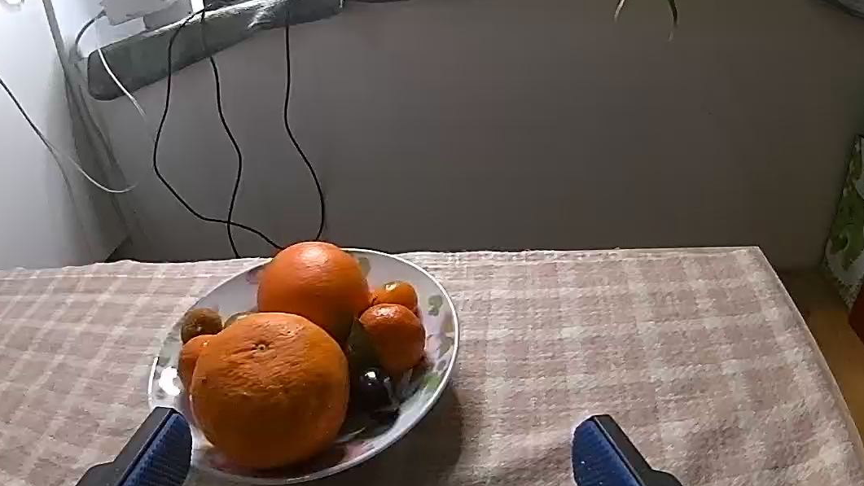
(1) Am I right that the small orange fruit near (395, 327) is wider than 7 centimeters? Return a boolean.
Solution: False
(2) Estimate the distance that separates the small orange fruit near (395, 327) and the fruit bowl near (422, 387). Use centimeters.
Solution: Approx. 3.2 centimeters
